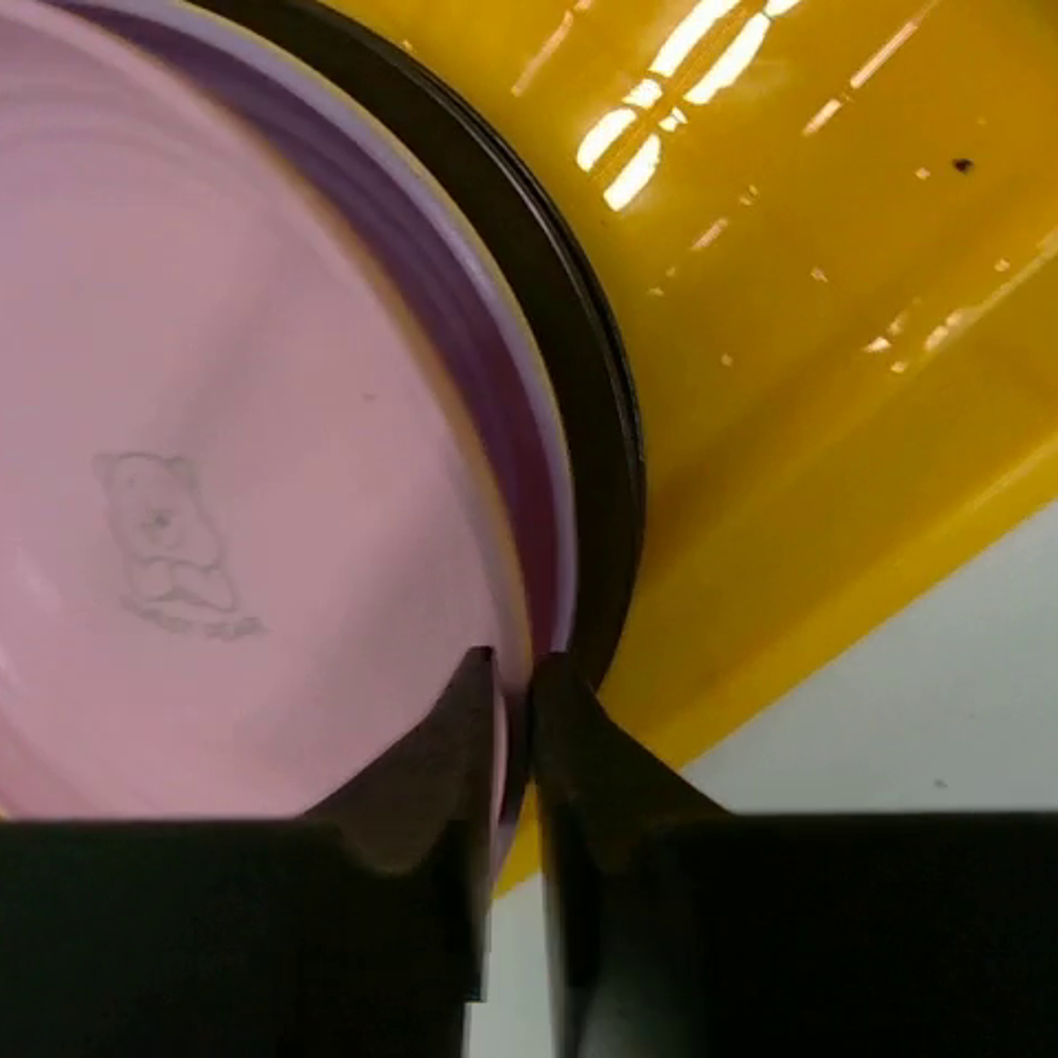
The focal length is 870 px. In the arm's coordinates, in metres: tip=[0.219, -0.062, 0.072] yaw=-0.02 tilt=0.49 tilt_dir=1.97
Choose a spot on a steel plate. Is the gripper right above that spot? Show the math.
Steel plate: at (594, 422)
Going straight down, the gripper lands at: (515, 665)
Gap right in the picture ~ 0.007 m
Gap up in the picture ~ 0.033 m
Picture right, in the arm's axes = (cos(yaw), sin(yaw)) = (cos(-0.02), sin(-0.02)) = (1.000, -0.020)
Picture up, in the arm's axes = (-sin(yaw), cos(yaw)) = (0.020, 1.000)
Move = gap right * picture right + gap up * picture up = 0.007 * (1.000, -0.020) + 0.033 * (0.020, 1.000) = (0.008, 0.033) m
Goal = tip + move = (0.219, -0.062) + (0.008, 0.033) = (0.227, -0.029) m
Length of the move = sqrt(0.008**2 + 0.033**2) = 0.034 m
Lined up (within 0.02 m)? 0.034 >= 0.02, so no
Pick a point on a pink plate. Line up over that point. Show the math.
Pink plate: at (144, 441)
Going straight down, the gripper lands at: (515, 665)
Gap right in the picture ~ -0.076 m
Gap up in the picture ~ 0.031 m
Picture right, in the arm's axes = (cos(yaw), sin(yaw)) = (cos(-0.02), sin(-0.02)) = (1.000, -0.020)
Picture up, in the arm's axes = (-sin(yaw), cos(yaw)) = (0.020, 1.000)
Move = gap right * picture right + gap up * picture up = -0.076 * (1.000, -0.020) + 0.031 * (0.020, 1.000) = (-0.075, 0.033) m
Goal = tip + move = (0.219, -0.062) + (-0.075, 0.033) = (0.144, -0.029) m
Length of the move = sqrt((-0.075)**2 + 0.033**2) = 0.082 m
Lined up already (within 0.02 m)? 0.082 >= 0.02, so no
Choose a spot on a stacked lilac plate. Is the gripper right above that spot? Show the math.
Stacked lilac plate: at (444, 331)
Going straight down, the gripper lands at: (515, 665)
Gap right in the picture ~ -0.015 m
Gap up in the picture ~ 0.054 m
Picture right, in the arm's axes = (cos(yaw), sin(yaw)) = (cos(-0.02), sin(-0.02)) = (1.000, -0.020)
Picture up, in the arm's axes = (-sin(yaw), cos(yaw)) = (0.020, 1.000)
Move = gap right * picture right + gap up * picture up = -0.015 * (1.000, -0.020) + 0.054 * (0.020, 1.000) = (-0.014, 0.054) m
Goal = tip + move = (0.219, -0.062) + (-0.014, 0.054) = (0.205, -0.008) m
Length of the move = sqrt((-0.014)**2 + 0.054**2) = 0.056 m
Lined up (within 0.02 m)? 0.056 >= 0.02, so no
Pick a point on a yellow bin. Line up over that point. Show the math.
Yellow bin: at (869, 265)
Going straight down, the gripper lands at: (515, 665)
Gap right in the picture ~ 0.062 m
Gap up in the picture ~ 0.059 m
Picture right, in the arm's axes = (cos(yaw), sin(yaw)) = (cos(-0.02), sin(-0.02)) = (1.000, -0.020)
Picture up, in the arm's axes = (-sin(yaw), cos(yaw)) = (0.020, 1.000)
Move = gap right * picture right + gap up * picture up = 0.062 * (1.000, -0.020) + 0.059 * (0.020, 1.000) = (0.063, 0.058) m
Goal = tip + move = (0.219, -0.062) + (0.063, 0.058) = (0.282, -0.004) m
Length of the move = sqrt(0.063**2 + 0.058**2) = 0.086 m
Lined up already (within 0.02 m)? 0.086 >= 0.02, so no
